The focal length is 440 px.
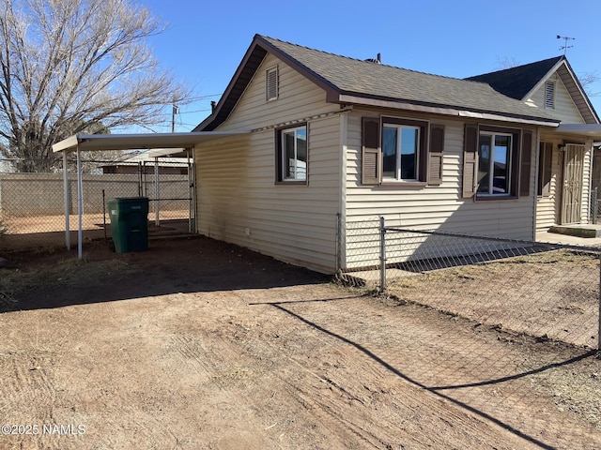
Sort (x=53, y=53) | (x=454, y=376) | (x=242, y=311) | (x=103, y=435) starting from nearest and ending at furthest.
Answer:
(x=103, y=435)
(x=454, y=376)
(x=242, y=311)
(x=53, y=53)

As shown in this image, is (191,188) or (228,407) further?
(191,188)

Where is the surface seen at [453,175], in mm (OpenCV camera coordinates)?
(3091, -999, 8828)

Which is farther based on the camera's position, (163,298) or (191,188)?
(191,188)

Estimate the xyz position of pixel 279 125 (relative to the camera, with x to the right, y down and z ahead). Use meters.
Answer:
(-0.43, -2.05, 8.95)

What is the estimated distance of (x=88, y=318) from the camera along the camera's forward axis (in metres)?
5.45

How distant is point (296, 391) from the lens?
11.5ft

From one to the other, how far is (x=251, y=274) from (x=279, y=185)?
203 centimetres

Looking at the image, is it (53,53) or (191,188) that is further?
(53,53)

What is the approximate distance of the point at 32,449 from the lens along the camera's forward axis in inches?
107

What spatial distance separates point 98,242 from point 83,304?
19.5ft

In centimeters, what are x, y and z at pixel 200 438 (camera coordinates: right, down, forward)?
(-66, 140, 286)

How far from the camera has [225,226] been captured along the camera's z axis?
11.6 metres

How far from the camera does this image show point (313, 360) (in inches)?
163

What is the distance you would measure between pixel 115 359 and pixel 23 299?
3060 mm

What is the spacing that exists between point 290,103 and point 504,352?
6.08 meters

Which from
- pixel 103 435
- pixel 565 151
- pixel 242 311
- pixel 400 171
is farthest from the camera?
pixel 565 151

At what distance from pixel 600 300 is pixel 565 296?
102 inches

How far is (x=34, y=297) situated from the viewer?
6.37 m

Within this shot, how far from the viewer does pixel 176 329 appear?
16.5 ft

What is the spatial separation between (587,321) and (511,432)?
3.07 m

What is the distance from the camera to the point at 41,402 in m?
3.30

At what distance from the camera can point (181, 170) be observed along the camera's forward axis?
28.6 m
